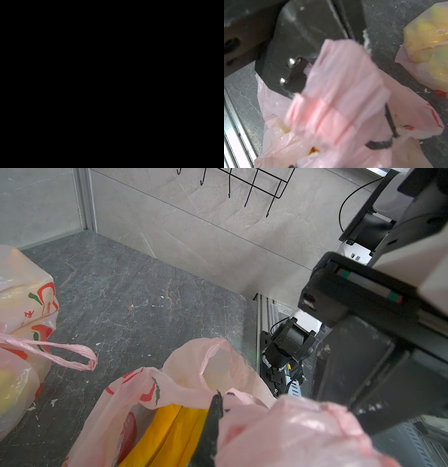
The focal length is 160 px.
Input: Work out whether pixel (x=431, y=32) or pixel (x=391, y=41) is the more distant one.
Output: pixel (x=391, y=41)
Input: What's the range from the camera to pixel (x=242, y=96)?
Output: 35.4cm
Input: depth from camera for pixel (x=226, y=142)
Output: 31.8cm
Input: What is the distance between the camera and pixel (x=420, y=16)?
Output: 34.8cm
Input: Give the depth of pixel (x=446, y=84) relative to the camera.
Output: 33.2cm
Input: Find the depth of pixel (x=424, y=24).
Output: 34.2cm
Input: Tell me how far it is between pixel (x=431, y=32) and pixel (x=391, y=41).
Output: 10.7cm
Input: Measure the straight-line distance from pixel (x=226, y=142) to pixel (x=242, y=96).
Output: 10.1cm
